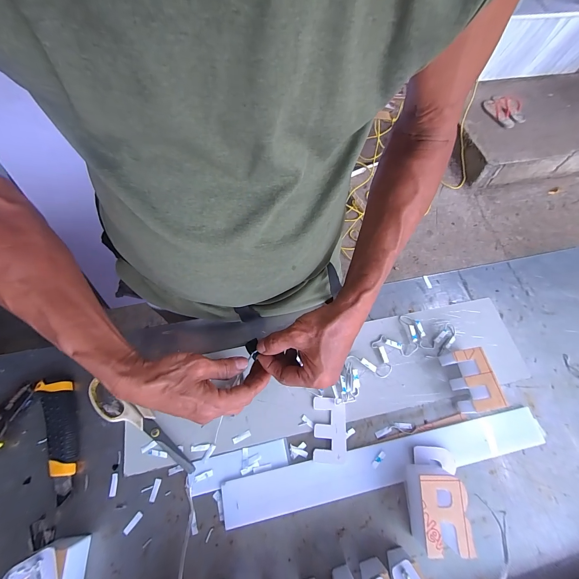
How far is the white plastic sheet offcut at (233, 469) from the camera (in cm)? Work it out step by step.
Edge pixels: (192, 484), (287, 450)
Physical size ~ 13.8 cm
Size in pixels = sqrt((287 - 192)**2 + (484 - 450)**2) = 101 px
Focal length ~ 280 px
Distance = focal length * physical size / size in pixels = 280 * 13.8 / 101 = 38.3 cm
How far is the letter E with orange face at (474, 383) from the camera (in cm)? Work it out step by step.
Edge pixels: (462, 349), (486, 412)
Physical size ~ 9.9 cm
Size in pixels = sqrt((486 - 462)**2 + (412 - 349)**2) = 67 px
Distance = focal length * physical size / size in pixels = 280 * 9.9 / 67 = 41.4 cm
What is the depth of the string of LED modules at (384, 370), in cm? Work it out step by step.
Edge pixels: (331, 391), (452, 325)
Physical size ~ 21.6 cm
Size in pixels = sqrt((452 - 331)**2 + (391 - 325)**2) = 138 px
Distance = focal length * physical size / size in pixels = 280 * 21.6 / 138 = 43.8 cm
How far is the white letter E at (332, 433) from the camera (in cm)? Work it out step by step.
Edge pixels: (329, 397), (329, 463)
Physical size ~ 9.3 cm
Size in pixels = 463 - 397 = 66 px
Distance = focal length * physical size / size in pixels = 280 * 9.3 / 66 = 39.5 cm
